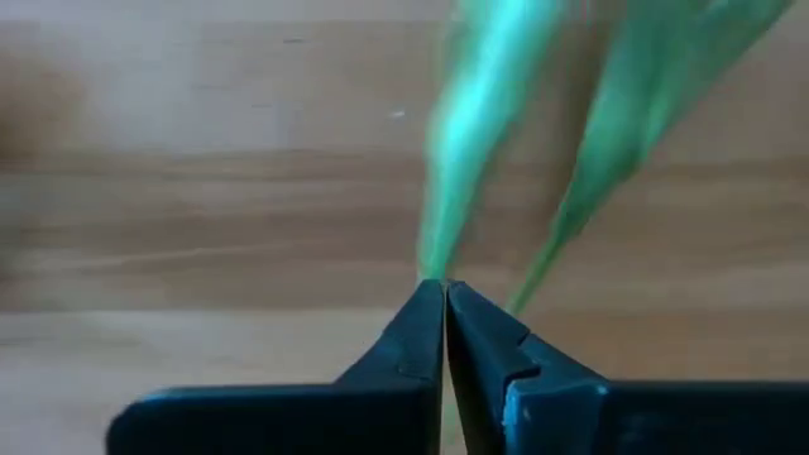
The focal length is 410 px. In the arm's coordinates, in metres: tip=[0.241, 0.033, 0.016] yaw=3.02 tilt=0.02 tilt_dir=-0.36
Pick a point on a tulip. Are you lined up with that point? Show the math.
Tulip: pixel (474, 139)
Where the gripper would land: (446, 253)
Gap right in the picture ≈ 0.008 m
Gap up in the picture ≈ 0.037 m
Picture right, in the arm's axes = (cos(yaw), sin(yaw)) = (cos(3.02), sin(3.02)) = (-0.993, 0.121)
Picture up, in the arm's axes = (-sin(yaw), cos(yaw)) = (-0.121, -0.993)
Move = gap right · picture right + gap up · picture up = 0.008 · (-0.993, 0.121) + 0.037 · (-0.121, -0.993) = (-0.012, -0.036) m
Target = tip + move = (0.241, 0.033) + (-0.012, -0.036) = (0.229, -0.003) m
Length of the move = √((-0.012)² + (-0.036)²) = 0.038 m
Lined up (within 0.02 m)? 0.038 ≥ 0.02, so no
